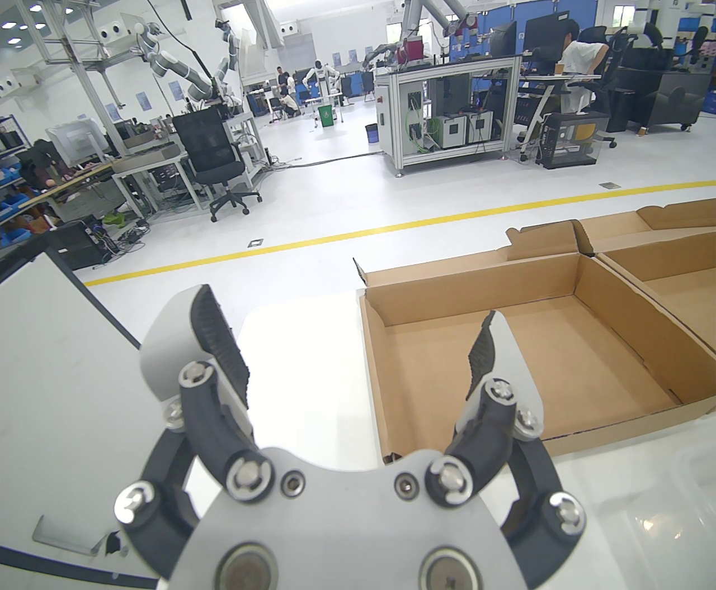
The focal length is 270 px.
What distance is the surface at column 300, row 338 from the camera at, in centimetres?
43 cm
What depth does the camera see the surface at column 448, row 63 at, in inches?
92 in
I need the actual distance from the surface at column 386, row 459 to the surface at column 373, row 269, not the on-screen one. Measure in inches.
62 in
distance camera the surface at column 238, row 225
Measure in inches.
105 in
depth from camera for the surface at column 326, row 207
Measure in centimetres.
261 cm
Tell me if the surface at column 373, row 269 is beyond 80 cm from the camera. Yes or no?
Yes
